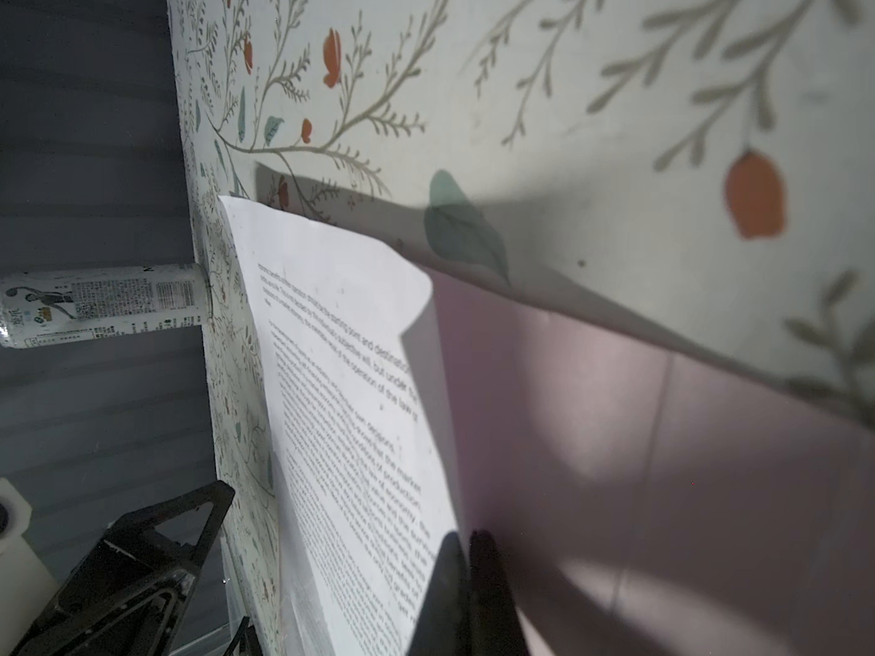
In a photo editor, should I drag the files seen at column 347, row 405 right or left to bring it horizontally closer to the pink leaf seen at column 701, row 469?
right
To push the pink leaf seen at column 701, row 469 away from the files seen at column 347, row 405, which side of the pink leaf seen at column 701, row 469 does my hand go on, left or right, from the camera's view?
left
